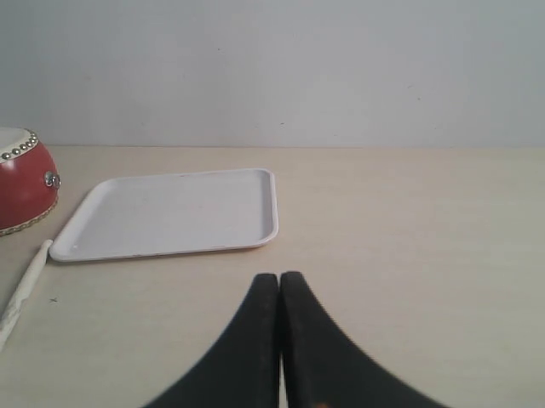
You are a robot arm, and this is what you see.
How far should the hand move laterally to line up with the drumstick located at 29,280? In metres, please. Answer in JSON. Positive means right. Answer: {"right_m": -0.251}
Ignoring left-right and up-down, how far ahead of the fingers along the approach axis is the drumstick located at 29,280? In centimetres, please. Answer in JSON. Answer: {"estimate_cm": 28.4}
